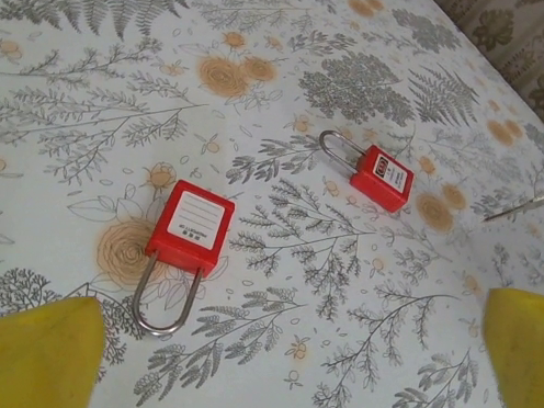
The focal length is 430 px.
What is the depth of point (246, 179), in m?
0.307
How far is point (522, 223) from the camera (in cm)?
43.6
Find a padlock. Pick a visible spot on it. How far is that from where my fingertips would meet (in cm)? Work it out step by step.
Where the fingertips would meet: at (290, 313), depth: about 9.4 cm
Padlock: at (382, 178), depth: about 34.4 cm
Forward = object depth - fingertip depth = 34.4 - 9.4 = 25.0 cm
Right of the fingertips: about 7.9 cm
Down from the fingertips: about -1.8 cm
Distance = sqrt(forward^2 + right^2 + down^2) = sqrt(25.0^2 + 7.9^2 + (-1.8)^2) = 26.3 cm
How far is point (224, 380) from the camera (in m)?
0.222
